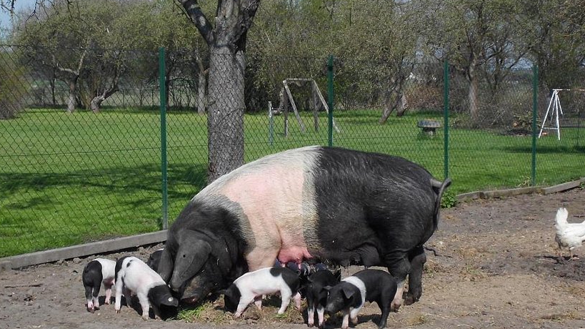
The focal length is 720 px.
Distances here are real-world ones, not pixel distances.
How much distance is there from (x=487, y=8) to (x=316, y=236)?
26.5 m

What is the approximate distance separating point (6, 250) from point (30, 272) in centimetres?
68

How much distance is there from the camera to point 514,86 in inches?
548

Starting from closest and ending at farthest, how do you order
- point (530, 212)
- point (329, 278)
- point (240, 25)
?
point (329, 278), point (240, 25), point (530, 212)

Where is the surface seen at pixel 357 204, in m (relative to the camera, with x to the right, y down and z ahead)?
(0.50, 0.31, 5.63)

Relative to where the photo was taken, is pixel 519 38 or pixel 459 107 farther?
pixel 519 38

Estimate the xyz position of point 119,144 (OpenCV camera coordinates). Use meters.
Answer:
(-4.45, -0.51, 18.61)

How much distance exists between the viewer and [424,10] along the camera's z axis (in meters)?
31.0

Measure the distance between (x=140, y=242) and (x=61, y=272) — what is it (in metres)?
1.13

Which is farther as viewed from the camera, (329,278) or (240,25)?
(240,25)

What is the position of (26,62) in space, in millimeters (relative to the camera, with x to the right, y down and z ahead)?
(-3001, -1150, 8164)

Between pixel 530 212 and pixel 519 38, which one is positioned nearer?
pixel 530 212

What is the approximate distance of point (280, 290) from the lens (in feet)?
17.8

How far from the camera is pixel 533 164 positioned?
12.8 meters

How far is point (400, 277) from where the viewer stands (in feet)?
18.8

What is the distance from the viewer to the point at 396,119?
11.2m

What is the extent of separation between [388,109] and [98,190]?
4793 millimetres

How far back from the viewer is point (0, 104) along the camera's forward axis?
344 inches

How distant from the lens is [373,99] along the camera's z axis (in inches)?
432

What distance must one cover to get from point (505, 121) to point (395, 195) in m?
10.7

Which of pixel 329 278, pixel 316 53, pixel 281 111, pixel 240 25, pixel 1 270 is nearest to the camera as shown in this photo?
pixel 329 278

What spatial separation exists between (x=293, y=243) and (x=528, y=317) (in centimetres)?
189

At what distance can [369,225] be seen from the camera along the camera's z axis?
5.66 meters
